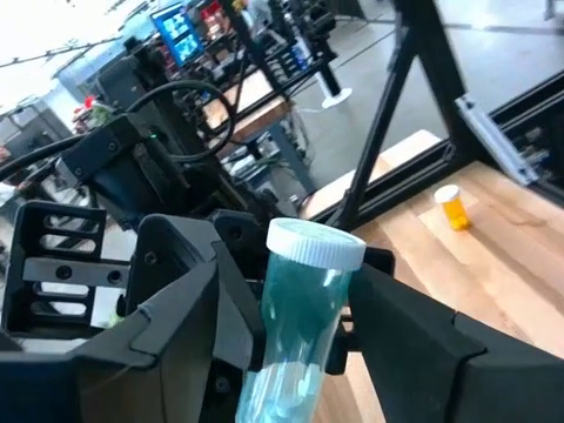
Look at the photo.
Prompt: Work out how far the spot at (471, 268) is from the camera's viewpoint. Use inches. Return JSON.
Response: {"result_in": 18.4}

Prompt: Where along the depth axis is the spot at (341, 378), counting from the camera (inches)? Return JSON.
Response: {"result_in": 17.4}

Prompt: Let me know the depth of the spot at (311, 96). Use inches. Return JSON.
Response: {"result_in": 149.0}

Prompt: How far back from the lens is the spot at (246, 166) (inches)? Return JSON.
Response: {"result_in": 106.0}

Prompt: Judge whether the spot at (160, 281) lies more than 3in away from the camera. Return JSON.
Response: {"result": true}

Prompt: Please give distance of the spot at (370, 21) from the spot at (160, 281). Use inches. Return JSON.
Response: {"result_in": 206.2}

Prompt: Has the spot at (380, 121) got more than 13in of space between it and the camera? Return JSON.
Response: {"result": true}

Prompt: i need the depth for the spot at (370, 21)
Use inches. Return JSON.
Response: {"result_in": 185.1}

